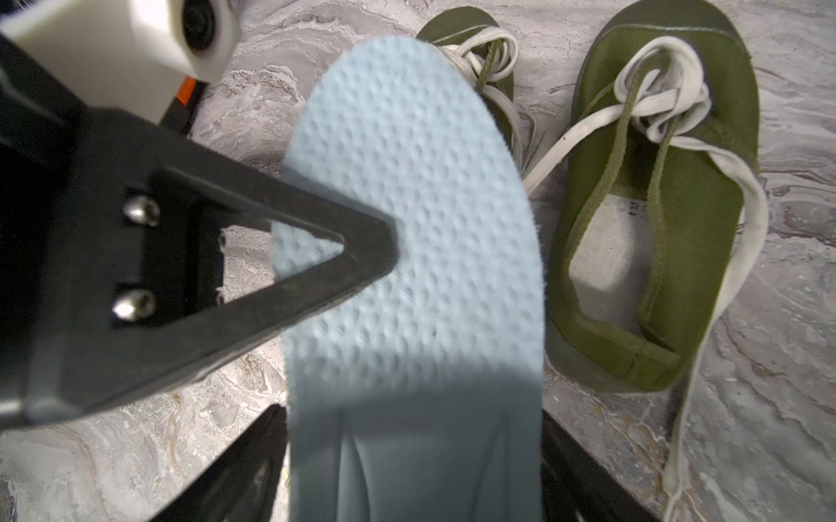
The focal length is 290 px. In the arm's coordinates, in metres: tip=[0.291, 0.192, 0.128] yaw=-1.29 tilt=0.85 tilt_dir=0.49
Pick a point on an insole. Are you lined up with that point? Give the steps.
Insole: pixel (416, 365)
Where the gripper would land, going straight down: (406, 422)
Offset right in the image ≈ 0.007 m
Offset up in the image ≈ 0.017 m
Image right, in the arm's axes = (cos(yaw), sin(yaw)) = (cos(-1.29), sin(-1.29)) = (0.277, -0.961)
Image up, in the arm's axes = (-sin(yaw), cos(yaw)) = (0.961, 0.277)
Move = offset right * image right + offset up * image up = 0.007 * (0.277, -0.961) + 0.017 * (0.961, 0.277) = (0.018, -0.002) m
Target = tip + move = (0.291, 0.192) + (0.018, -0.002) = (0.309, 0.190) m
Distance to move = sqrt(0.018^2 + (-0.002)^2) = 0.018 m
Lined up (within 0.02 m)? 0.018 < 0.02, so yes
